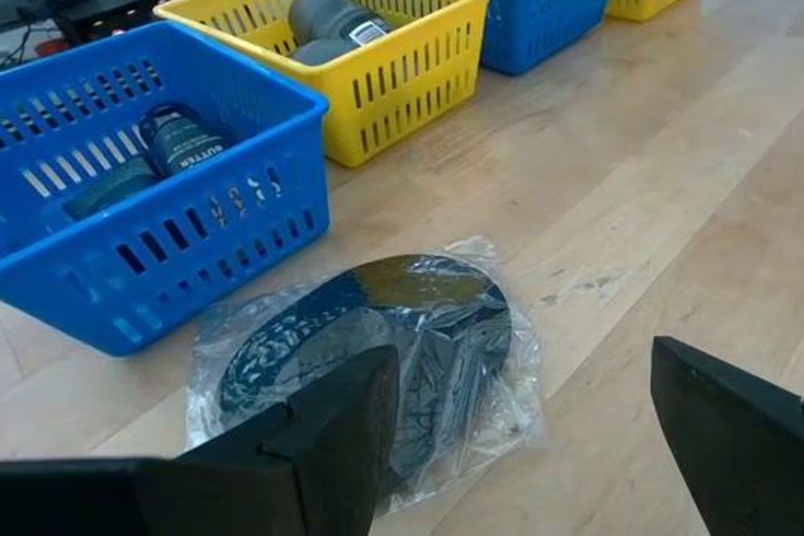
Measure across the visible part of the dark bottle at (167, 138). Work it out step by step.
Real size ≈ 2.5 cm
Opposite edges: (149, 148), (200, 123)
Size in pixels = sqrt((200 - 149)^2 + (148 - 123)^2) = 57 px
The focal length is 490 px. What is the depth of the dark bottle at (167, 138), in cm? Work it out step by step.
Depth = focal length * real size / size in pixels = 490 * 2.5 / 57 = 21.5 cm
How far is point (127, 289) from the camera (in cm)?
15.2
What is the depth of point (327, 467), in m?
0.068
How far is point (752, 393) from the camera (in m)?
0.077
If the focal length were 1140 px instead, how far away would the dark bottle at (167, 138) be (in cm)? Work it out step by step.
Depth = focal length * real size / size in pixels = 1140 * 2.5 / 57 = 50.0 cm
